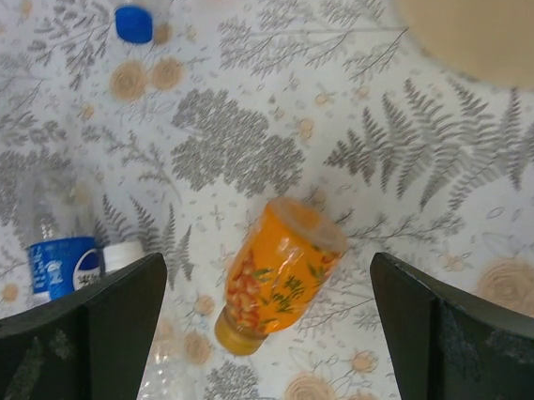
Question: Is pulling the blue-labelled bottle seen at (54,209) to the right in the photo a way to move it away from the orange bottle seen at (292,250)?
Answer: no

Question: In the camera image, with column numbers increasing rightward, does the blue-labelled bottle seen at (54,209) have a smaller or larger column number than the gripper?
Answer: smaller

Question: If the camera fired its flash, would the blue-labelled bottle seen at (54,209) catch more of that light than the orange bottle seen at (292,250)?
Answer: no

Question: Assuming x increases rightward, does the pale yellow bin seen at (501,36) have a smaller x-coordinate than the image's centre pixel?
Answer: no

